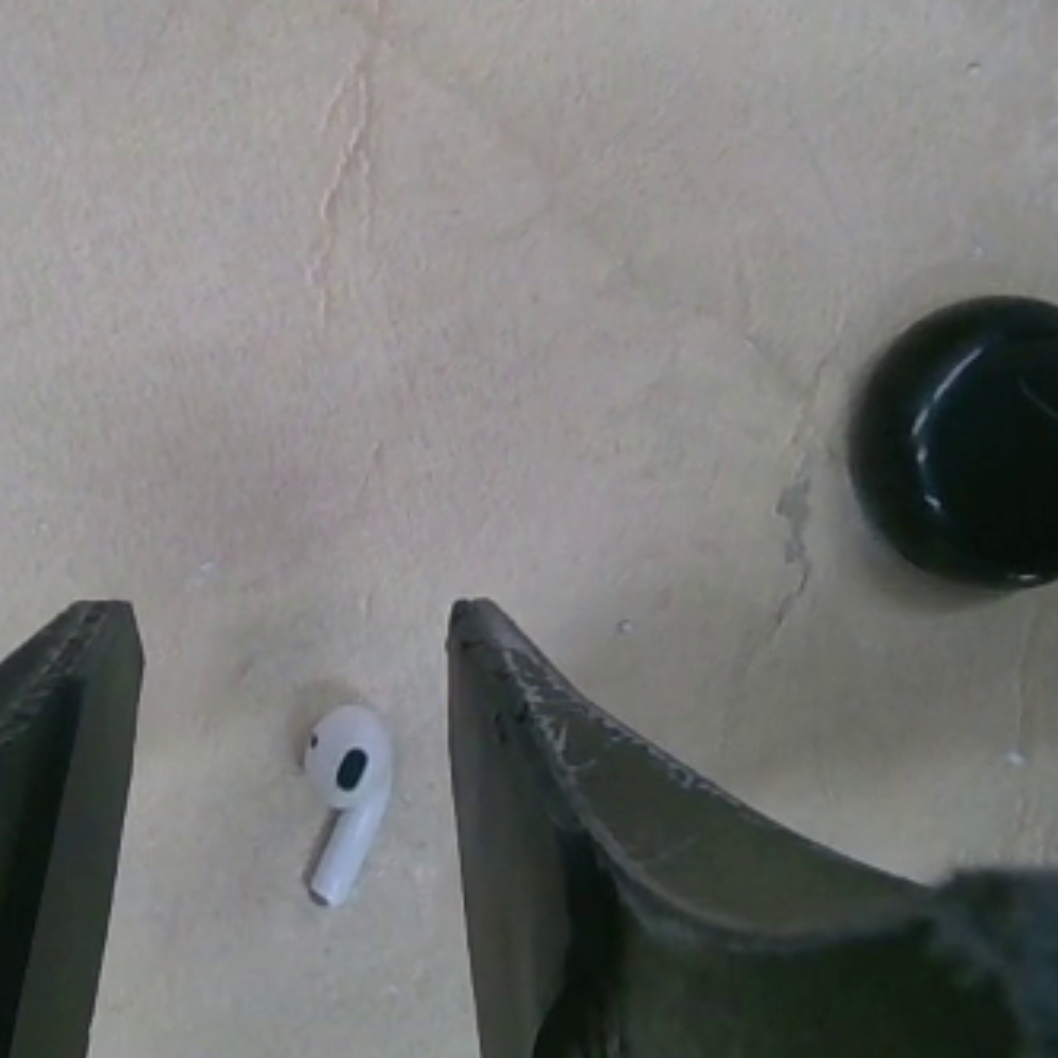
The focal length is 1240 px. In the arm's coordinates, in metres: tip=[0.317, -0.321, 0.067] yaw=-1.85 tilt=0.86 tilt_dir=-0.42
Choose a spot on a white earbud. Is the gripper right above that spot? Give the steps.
White earbud: at (347, 760)
Where the gripper would land: (248, 584)
Gap right in the image ≈ 0.015 m
Gap up in the image ≈ -0.028 m
Image right, in the arm's axes = (cos(yaw), sin(yaw)) = (cos(-1.85), sin(-1.85)) = (-0.276, -0.961)
Image up, in the arm's axes = (-sin(yaw), cos(yaw)) = (0.961, -0.276)
Move = gap right × image right + gap up × image up = 0.015 × (-0.276, -0.961) + (-0.028) × (0.961, -0.276) = (-0.031, -0.007) m
Target = tip + move = (0.317, -0.321) + (-0.031, -0.007) = (0.286, -0.328) m
Distance to move = √((-0.031)² + (-0.007)²) = 0.032 m
Lined up (within 0.02 m)? 0.032 ≥ 0.02, so no
